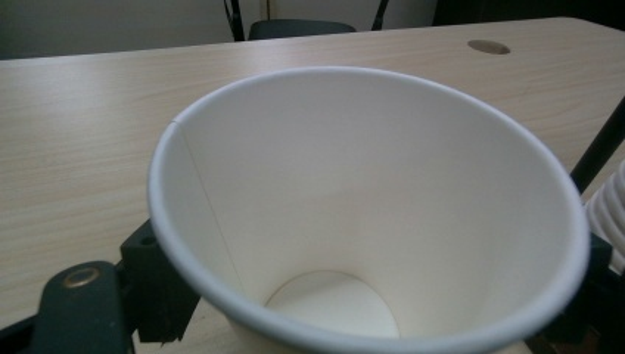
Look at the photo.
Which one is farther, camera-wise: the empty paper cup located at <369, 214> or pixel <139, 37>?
Pixel <139, 37>
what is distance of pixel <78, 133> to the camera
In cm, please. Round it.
22 cm
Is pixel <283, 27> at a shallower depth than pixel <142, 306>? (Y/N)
N
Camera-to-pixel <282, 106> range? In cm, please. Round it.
9 cm
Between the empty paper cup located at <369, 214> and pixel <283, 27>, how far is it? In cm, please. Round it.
115 cm
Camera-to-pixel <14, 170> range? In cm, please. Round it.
19 cm
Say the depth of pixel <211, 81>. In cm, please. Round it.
28 cm
